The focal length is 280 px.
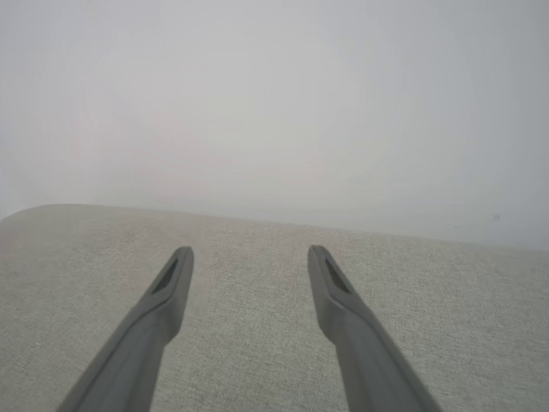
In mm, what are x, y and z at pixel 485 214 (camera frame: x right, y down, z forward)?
(341, 14, 493)

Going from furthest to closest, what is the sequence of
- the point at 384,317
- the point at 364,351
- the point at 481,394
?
1. the point at 384,317
2. the point at 481,394
3. the point at 364,351

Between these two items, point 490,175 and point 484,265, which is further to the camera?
point 490,175

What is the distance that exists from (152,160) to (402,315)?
53.2cm

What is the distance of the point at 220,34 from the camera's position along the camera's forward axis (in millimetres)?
434

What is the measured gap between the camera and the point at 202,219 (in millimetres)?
421

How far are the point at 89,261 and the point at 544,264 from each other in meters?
0.53

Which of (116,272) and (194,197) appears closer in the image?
(116,272)

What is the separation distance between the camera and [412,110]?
0.44 meters

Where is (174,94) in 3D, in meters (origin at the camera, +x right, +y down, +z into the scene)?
(-0.183, -0.204, 0.500)

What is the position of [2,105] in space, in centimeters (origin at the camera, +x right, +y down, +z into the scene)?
(-67.4, -25.2, 61.8)

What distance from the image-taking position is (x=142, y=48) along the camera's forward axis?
1.541 feet

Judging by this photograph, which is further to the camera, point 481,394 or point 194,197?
point 194,197

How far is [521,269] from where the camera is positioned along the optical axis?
1.053 ft

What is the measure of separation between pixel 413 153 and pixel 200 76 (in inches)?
14.56

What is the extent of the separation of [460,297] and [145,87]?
561mm

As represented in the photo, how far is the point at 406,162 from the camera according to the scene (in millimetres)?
478

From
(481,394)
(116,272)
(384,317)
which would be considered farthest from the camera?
(116,272)

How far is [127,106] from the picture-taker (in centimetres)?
53.3

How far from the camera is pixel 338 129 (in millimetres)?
474

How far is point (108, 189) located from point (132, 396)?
2.384ft

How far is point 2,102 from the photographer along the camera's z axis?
61.5 centimetres

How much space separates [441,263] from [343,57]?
0.993ft
